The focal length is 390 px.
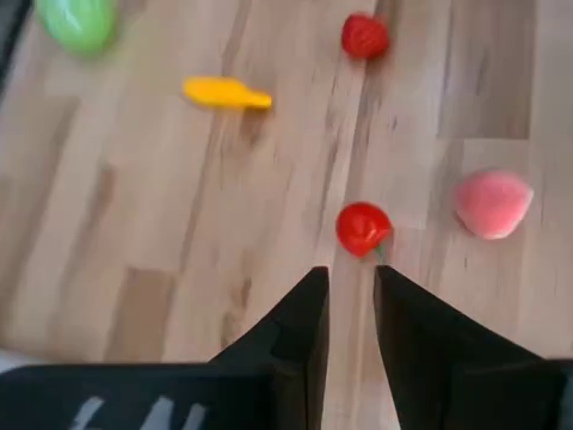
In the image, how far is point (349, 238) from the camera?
0.183 metres

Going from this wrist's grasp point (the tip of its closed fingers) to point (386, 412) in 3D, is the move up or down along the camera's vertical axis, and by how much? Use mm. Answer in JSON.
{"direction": "down", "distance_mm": 70}

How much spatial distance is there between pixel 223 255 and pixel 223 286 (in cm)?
1.7

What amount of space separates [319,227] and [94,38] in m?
0.225

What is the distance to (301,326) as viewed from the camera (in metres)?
0.069

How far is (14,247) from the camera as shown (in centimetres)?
28.5

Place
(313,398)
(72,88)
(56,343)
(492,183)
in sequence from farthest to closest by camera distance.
(72,88), (56,343), (492,183), (313,398)

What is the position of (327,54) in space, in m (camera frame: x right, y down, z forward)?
(0.025, -0.096, 0.231)

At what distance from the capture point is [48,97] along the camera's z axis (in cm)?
32.3

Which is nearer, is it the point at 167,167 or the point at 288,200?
the point at 288,200

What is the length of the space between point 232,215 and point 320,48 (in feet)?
0.374

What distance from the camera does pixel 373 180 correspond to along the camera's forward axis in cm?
20.0

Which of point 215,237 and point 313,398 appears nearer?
point 313,398

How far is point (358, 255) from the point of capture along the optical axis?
18.4 cm

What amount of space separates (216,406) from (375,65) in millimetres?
216

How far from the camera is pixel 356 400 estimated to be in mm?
176

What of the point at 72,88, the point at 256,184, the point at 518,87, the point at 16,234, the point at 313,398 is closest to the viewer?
the point at 313,398

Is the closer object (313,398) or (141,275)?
(313,398)

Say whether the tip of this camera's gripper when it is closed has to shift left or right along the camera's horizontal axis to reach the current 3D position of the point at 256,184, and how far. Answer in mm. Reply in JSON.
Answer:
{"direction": "left", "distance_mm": 37}

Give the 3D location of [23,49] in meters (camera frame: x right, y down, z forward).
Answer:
(-0.227, -0.143, 0.353)

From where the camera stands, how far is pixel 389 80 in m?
0.211

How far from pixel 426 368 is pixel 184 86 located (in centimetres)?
23.7

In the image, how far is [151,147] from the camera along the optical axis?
0.859ft

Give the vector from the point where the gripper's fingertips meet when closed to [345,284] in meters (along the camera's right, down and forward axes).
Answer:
(0.010, 0.016, 0.084)

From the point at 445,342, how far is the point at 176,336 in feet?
0.608

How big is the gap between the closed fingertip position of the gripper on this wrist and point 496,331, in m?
0.095

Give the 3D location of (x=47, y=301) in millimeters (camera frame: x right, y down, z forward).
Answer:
(-153, 56, 261)
